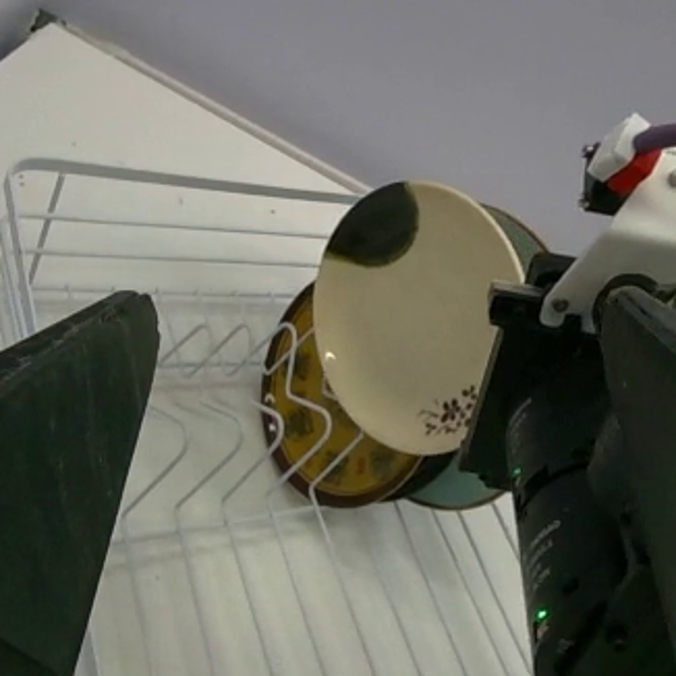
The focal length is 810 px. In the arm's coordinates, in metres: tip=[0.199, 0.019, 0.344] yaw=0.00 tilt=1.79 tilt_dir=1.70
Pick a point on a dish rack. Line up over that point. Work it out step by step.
Dish rack: pixel (245, 592)
Where the gripper would land: below the picture
Gap right in the picture: about 0.097 m
Gap up in the picture: about 0.132 m
Picture right, in the arm's axes = (cos(yaw), sin(yaw)) = (cos(0.00), sin(0.00)) = (1.000, 0.000)
Picture up, in the arm's axes = (-sin(yaw), cos(yaw)) = (0.000, 1.000)
Move = gap right * picture right + gap up * picture up = 0.097 * (1.000, 0.000) + 0.132 * (0.000, 1.000) = (0.097, 0.132) m
Target = tip + move = (0.199, 0.019) + (0.097, 0.132) = (0.296, 0.151) m
Length of the move = sqrt(0.097^2 + 0.132^2) = 0.164 m
Lined up before moving (within 0.02 m)? 0.164 >= 0.02, so no
